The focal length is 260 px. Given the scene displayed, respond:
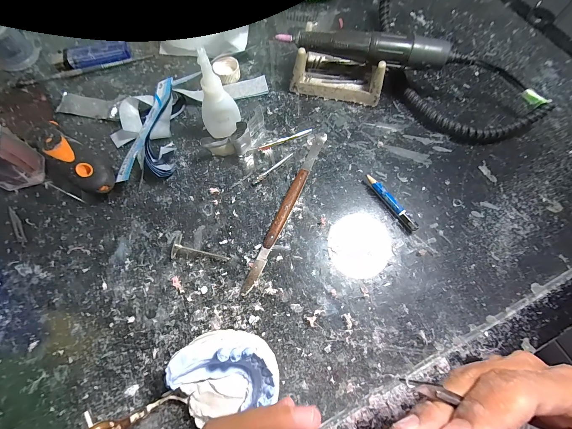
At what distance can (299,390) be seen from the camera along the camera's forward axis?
0.626ft

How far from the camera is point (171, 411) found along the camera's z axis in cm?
18.5

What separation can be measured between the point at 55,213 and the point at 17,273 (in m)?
0.056

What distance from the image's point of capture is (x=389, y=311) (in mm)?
209

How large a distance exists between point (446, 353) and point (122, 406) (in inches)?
9.65

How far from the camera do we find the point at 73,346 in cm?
19.7

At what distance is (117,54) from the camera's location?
30.1 cm

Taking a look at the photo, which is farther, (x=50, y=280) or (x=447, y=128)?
(x=447, y=128)

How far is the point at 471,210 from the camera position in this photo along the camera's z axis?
0.243m

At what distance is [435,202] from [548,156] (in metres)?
0.139

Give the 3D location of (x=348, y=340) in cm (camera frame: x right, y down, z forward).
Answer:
(4.9, 9.8, 20.0)

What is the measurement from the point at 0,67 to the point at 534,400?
20.79 inches

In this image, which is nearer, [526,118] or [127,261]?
[127,261]

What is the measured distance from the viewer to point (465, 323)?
0.206 meters

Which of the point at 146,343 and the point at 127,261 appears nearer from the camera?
the point at 146,343

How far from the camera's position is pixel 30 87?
11.17 inches

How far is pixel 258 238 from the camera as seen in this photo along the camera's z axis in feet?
0.755

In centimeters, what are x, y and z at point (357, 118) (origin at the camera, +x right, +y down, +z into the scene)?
(7.9, -10.5, 28.1)

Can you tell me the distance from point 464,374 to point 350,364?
0.302ft

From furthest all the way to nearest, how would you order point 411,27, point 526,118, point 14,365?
1. point 411,27
2. point 526,118
3. point 14,365

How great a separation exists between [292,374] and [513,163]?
0.292 metres

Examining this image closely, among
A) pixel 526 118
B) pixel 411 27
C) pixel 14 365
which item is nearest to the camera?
pixel 14 365

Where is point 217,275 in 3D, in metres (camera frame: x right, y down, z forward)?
(-0.058, 0.052, 0.218)
